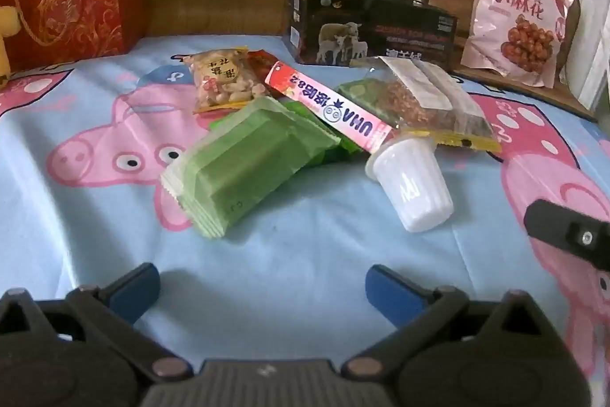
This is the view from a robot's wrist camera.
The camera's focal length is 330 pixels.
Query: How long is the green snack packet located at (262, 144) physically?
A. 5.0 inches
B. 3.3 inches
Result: B
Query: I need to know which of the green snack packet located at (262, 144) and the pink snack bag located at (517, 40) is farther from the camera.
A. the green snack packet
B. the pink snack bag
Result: B
